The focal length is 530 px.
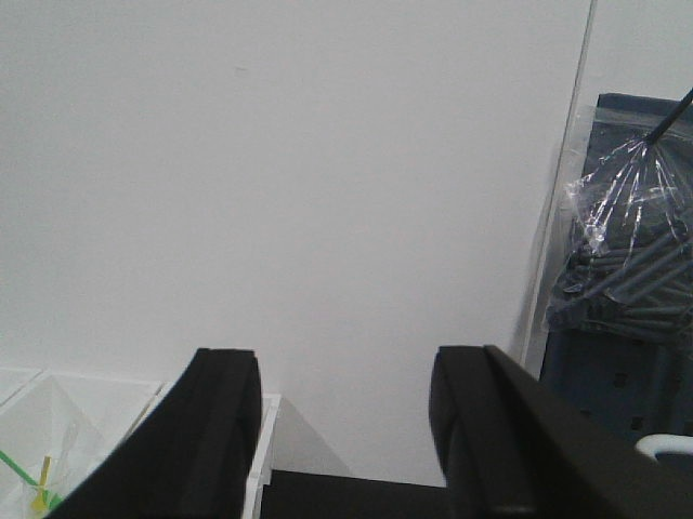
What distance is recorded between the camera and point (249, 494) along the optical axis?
0.553 metres

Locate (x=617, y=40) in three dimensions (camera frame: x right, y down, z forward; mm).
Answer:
(319, -237, 628)

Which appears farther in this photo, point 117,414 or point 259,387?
point 117,414

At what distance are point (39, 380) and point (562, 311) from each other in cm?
65.2

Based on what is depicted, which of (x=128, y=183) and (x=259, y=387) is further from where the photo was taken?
(x=128, y=183)

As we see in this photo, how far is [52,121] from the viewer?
2.159 feet

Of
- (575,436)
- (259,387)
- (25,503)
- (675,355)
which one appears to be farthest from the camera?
(675,355)

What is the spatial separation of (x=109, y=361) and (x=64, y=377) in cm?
6.1

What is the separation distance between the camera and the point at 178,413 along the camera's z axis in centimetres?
9.2

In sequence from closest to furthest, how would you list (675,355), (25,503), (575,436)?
(575,436) < (25,503) < (675,355)

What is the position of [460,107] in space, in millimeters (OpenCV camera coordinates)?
(142, -166, 652)

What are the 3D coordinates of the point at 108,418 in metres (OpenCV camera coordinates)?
(-0.313, 0.235, 0.722)

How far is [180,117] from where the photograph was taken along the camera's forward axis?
65.6cm

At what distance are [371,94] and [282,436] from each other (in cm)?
47.4

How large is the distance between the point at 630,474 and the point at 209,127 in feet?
2.117

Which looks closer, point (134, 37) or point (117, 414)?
point (134, 37)

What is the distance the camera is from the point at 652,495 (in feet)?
0.216

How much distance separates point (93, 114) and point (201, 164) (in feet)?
0.461

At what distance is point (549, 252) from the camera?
2.216ft

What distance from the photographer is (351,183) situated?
67.2 centimetres

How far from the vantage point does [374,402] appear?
73.2 centimetres

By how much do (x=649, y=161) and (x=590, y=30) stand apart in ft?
0.547

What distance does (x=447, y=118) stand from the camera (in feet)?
2.148
